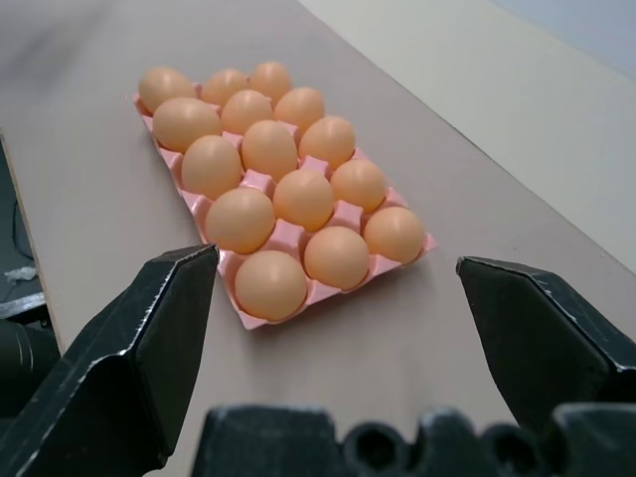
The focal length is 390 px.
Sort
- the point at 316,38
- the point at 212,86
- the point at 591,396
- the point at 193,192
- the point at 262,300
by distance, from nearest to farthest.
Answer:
the point at 591,396, the point at 262,300, the point at 193,192, the point at 212,86, the point at 316,38

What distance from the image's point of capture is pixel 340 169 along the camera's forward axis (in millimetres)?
275

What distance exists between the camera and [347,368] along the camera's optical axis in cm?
21.8

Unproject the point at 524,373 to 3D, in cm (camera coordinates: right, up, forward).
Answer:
(4.1, -2.6, 7.6)

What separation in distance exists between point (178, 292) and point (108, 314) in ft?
0.041

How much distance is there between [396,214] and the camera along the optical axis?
0.818ft

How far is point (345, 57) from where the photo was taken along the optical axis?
1.584 feet

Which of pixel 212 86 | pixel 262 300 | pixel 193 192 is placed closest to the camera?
pixel 262 300

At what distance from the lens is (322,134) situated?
292 mm

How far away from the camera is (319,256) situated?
0.225m

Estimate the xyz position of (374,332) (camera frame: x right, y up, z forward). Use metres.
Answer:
(0.037, -0.057, 0.237)

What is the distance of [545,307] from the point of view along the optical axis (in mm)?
69

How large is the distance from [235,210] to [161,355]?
6.75 inches

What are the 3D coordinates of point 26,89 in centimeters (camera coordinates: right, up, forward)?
(-26.0, 13.4, 35.3)

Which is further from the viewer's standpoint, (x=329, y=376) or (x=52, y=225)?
(x=52, y=225)

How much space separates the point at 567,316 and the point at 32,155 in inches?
14.14

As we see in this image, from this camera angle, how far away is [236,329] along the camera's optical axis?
22.8 centimetres

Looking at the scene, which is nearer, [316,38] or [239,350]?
[239,350]

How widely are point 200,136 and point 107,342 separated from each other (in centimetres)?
24.3

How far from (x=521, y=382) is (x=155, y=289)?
0.234 feet

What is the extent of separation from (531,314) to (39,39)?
0.528 m

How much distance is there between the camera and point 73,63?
1.291 feet
